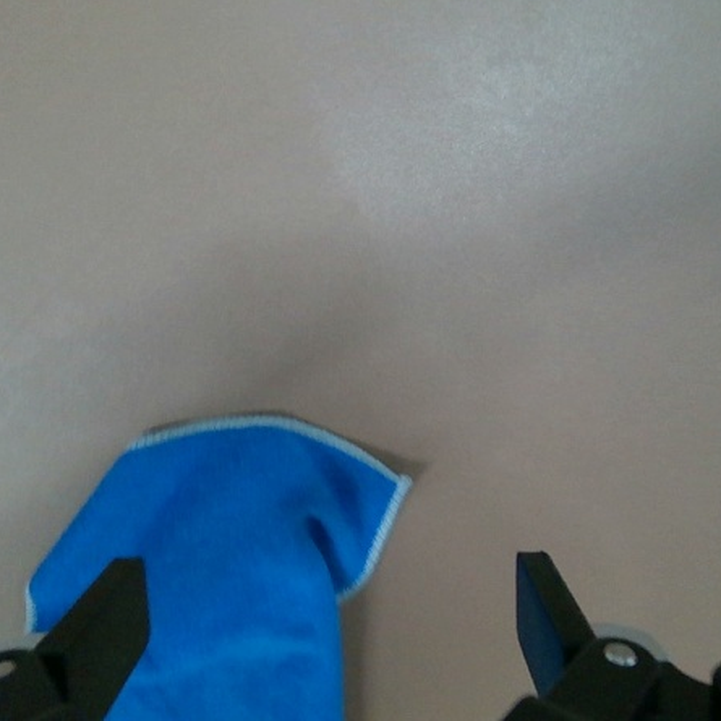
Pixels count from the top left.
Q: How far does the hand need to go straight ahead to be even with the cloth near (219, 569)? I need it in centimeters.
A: Approximately 17.2 cm.
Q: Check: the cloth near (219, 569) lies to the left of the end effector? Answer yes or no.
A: Yes.
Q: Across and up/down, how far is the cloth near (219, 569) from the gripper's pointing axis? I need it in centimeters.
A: 7.4 cm left, 9.0 cm down.
